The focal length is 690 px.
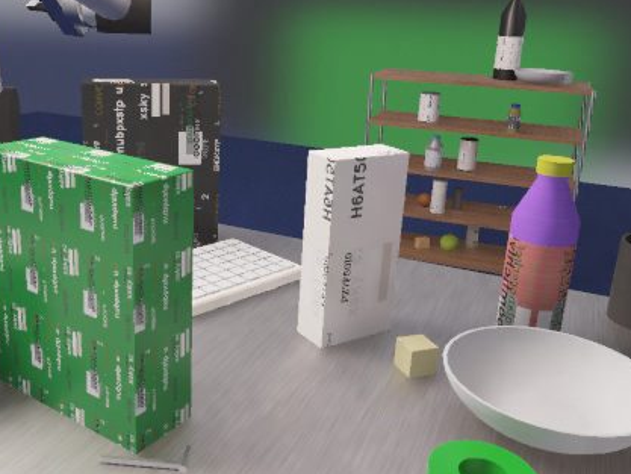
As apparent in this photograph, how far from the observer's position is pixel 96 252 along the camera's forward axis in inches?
17.85

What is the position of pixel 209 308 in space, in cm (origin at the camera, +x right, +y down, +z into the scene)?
(-11.0, 7.3, 70.8)

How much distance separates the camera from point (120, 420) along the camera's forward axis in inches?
19.05

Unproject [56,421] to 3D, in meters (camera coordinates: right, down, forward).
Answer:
(-0.196, 0.140, 0.512)

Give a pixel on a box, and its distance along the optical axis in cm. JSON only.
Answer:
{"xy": [351, 243], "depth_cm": 63.6}

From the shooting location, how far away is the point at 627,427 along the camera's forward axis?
549 millimetres

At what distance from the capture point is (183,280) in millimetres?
487

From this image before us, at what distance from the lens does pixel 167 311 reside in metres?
0.478

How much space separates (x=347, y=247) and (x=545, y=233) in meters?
0.176

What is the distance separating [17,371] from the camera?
540mm

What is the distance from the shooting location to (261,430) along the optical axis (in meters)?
0.525

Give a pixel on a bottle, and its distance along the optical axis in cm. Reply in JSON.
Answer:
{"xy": [540, 250], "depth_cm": 64.2}

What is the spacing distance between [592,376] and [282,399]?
10.31 inches

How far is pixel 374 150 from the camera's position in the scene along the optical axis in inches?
25.27

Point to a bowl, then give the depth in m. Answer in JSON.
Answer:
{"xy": [554, 389], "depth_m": 0.610}
